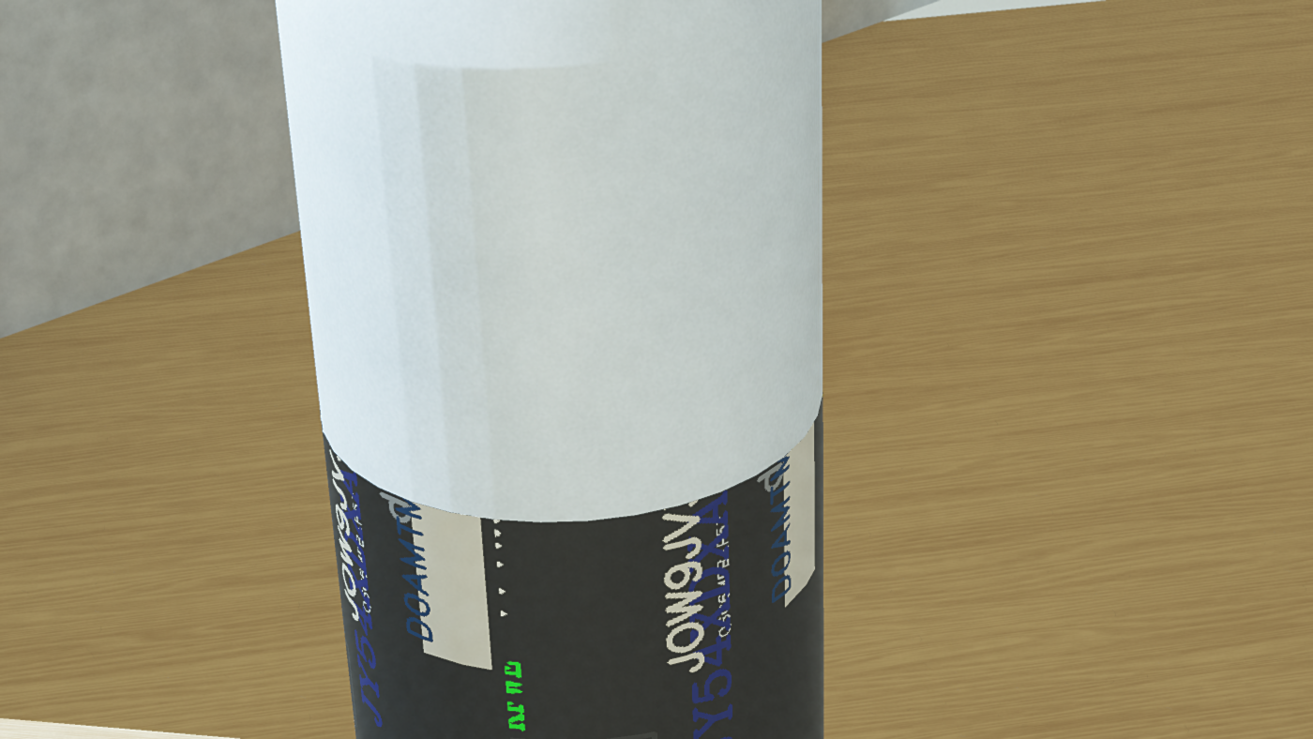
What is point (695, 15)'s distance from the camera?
1.216ft

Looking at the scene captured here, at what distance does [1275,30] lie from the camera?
197.59 inches

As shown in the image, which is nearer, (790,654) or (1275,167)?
(790,654)

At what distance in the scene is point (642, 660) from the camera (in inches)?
16.34

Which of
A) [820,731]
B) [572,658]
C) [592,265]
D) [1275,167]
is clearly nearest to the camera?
[592,265]

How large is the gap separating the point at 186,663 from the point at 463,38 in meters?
2.878

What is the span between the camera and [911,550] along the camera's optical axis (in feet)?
10.946

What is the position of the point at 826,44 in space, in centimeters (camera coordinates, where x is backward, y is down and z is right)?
(-503.3, -65.4, 34.3)

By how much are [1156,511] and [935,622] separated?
41.3 cm

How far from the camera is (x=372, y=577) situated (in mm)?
425

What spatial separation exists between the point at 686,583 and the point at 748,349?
41mm

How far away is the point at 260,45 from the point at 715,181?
384.2cm

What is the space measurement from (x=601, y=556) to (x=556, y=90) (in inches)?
3.18

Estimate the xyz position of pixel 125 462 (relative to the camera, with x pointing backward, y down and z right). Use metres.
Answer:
(-3.616, 0.135, -0.768)

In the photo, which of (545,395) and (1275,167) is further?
(1275,167)

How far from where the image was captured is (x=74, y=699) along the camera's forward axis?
10.154 feet

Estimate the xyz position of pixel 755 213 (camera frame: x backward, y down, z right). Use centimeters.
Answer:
(-39.1, -2.4, 1.5)

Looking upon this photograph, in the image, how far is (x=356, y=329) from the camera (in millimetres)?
400

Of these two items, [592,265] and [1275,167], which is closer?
[592,265]

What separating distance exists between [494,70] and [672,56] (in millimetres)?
26

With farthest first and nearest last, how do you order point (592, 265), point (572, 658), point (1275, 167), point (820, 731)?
point (1275, 167)
point (820, 731)
point (572, 658)
point (592, 265)

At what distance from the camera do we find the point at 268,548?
3395 mm

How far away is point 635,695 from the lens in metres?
0.418
